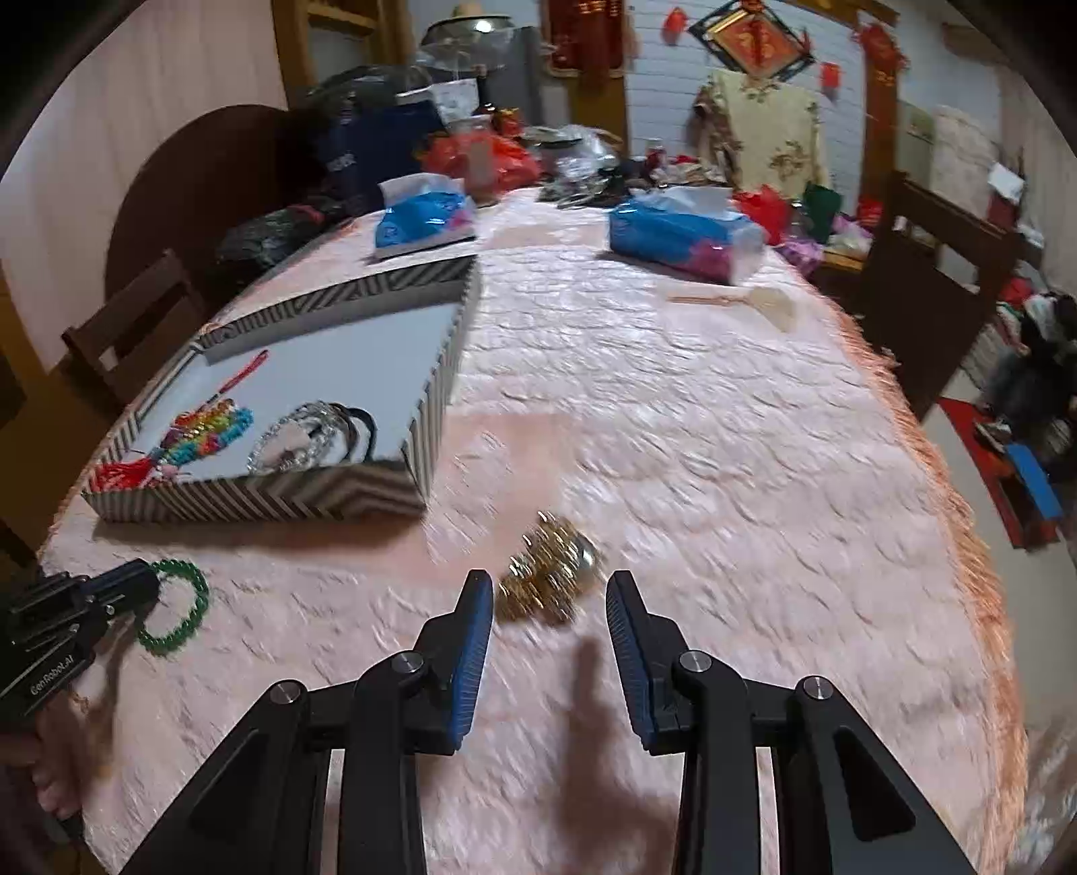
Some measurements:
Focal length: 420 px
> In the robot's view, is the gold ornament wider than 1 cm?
Yes
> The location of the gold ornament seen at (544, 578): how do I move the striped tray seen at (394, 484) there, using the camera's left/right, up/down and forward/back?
Right: 5.9 cm; down: 3.2 cm; back: 1.5 cm
